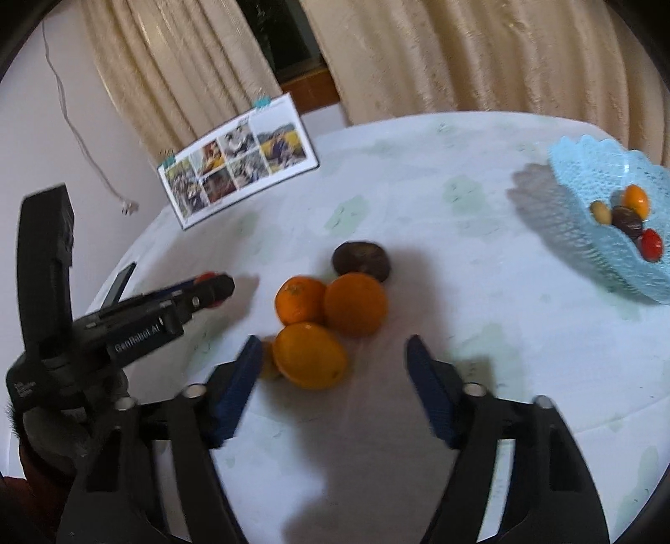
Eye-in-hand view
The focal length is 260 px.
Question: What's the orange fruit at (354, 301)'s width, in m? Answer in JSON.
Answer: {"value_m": 0.037}

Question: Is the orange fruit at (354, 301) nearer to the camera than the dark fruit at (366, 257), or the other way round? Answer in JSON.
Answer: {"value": "orange fruit"}

